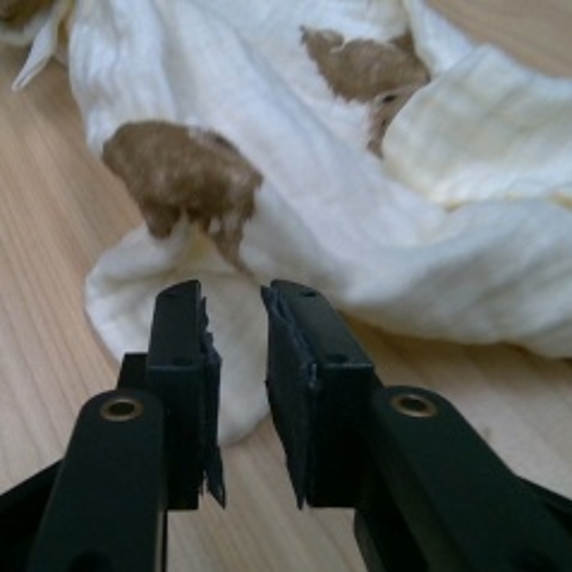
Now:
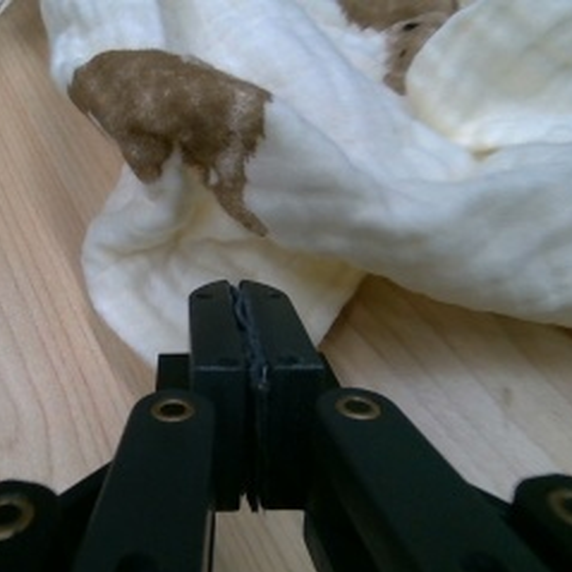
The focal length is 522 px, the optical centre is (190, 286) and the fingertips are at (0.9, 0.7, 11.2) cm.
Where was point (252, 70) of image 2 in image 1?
[245, 136]
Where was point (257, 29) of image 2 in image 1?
[249, 101]
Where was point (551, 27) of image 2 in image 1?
[503, 98]
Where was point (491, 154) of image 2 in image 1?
[456, 209]
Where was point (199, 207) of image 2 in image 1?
[198, 245]
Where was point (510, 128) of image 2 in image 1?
[478, 184]
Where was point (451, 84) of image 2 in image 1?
[422, 149]
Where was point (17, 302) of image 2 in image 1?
[40, 355]
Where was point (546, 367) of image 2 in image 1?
[504, 384]
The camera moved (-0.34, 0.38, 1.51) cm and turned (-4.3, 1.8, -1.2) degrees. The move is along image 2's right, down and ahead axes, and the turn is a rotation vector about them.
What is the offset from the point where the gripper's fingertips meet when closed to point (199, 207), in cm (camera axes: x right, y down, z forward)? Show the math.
In image 1: (198, 245)
Lens distortion: small
Corrected for the turn = (198, 245) rotated by (4.3, -1.8, 1.2) degrees = (183, 205)
Shift in x = 183 - 199 = -16 px
Pixels from centre = 183 - 190 = -7 px
Depth = (focal length × move right - pixels from centre × move ahead) / shift = (522 × (-0.34) - (-7) × 1.51) / (-16) = (-177.48 - (-10.57)) / (-16) = -166.91 / (-16) = 10.4 cm
Right of the camera = (x - centre x) × depth / focal length = (199 - 190) × 10.4 / 522 = 0.2 cm
Down from the camera = (y - centre y) × depth / focal length = (207 - 286) × 10.4 / 522 = -1.6 cm
Offset = (right, down, depth) - fingertips = (0.2, -1.6, 10.4) - (0.9, 0.7, 11.2) = (-0.7, -2.3, -0.8) cm
Between the fingers? no
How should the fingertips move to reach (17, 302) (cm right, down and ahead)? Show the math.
In image 1: (40, 355)
Lens distortion: small
Corrected for the turn = (40, 355) rotated by (4.3, -1.8, 1.2) degrees = (22, 313)
Shift in y = 313 - 302 = 11 px
Pixels from centre = 313 - 286 = 27 px
Depth = (focal length × move down - pixels from centre × move ahead) / shift = (522 × 0.38 - 27 × 1.51) / 11 = (198.36 - 40.77) / 11 = 157.59 / 11 = 14.3 cm
Right of the camera = (x - centre x) × depth / focal length = (17 - 190) × 14.3 / 522 = -4.7 cm
Down from the camera = (y - centre y) × depth / focal length = (302 - 286) × 14.3 / 522 = 0.4 cm
Offset = (right, down, depth) - fingertips = (-4.7, 0.4, 14.3) - (0.9, 0.7, 11.2) = (-5.6, -0.3, 3.1) cm
Between the fingers? no
